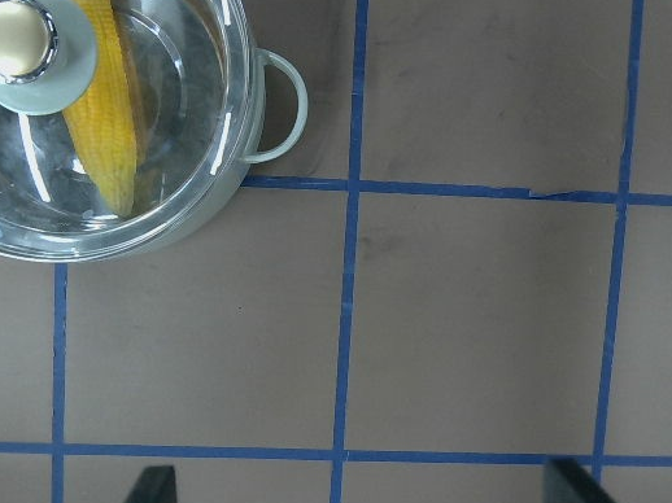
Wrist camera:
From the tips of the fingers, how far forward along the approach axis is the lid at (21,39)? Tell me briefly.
154 millimeters ahead.

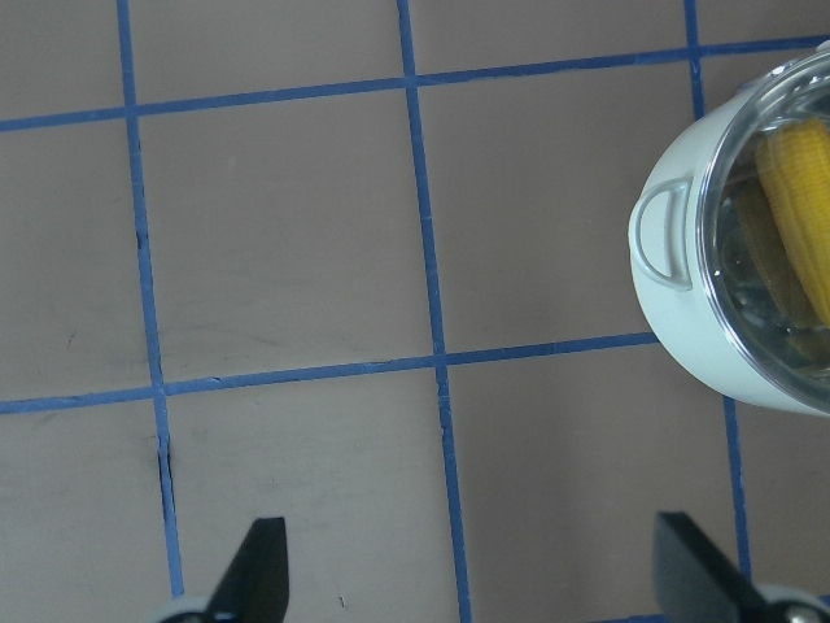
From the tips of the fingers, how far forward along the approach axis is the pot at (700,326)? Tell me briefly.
235 millimeters ahead.

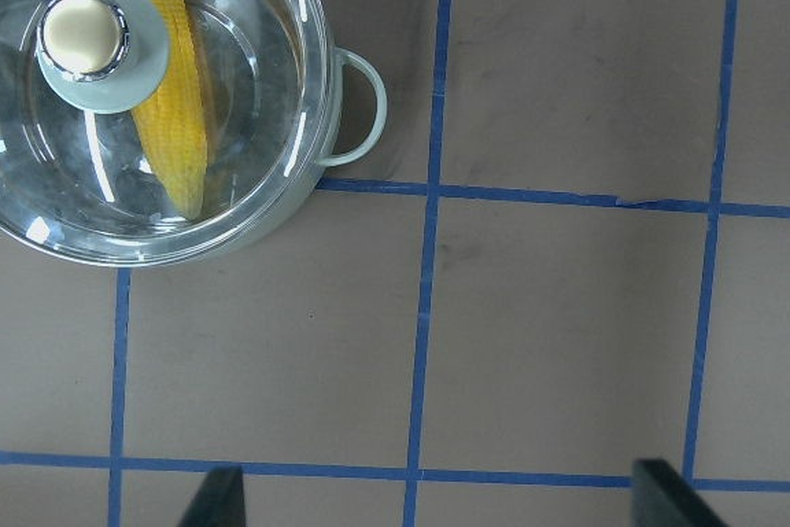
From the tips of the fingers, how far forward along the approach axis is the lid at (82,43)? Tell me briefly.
159 millimeters ahead.

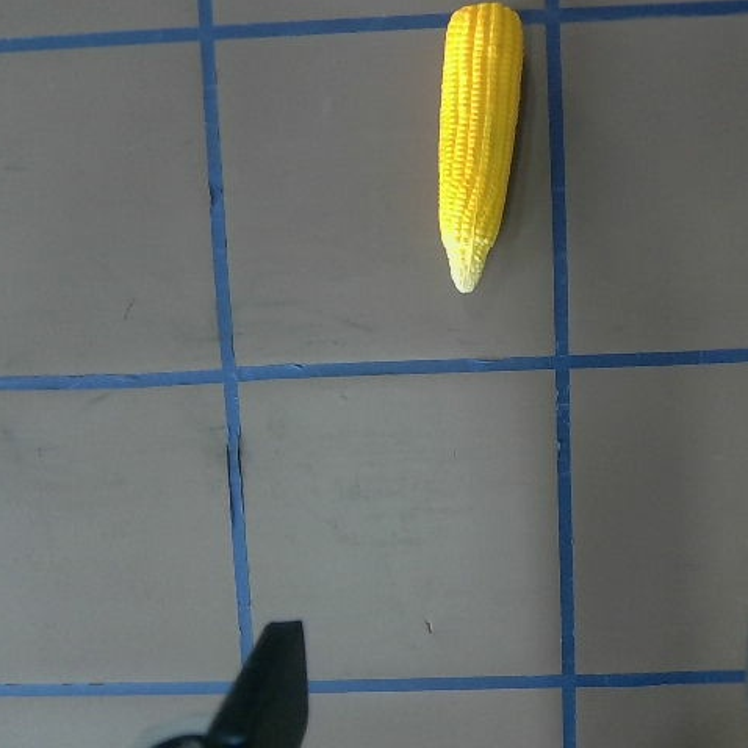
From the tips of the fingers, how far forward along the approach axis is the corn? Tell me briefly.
320 millimeters ahead.

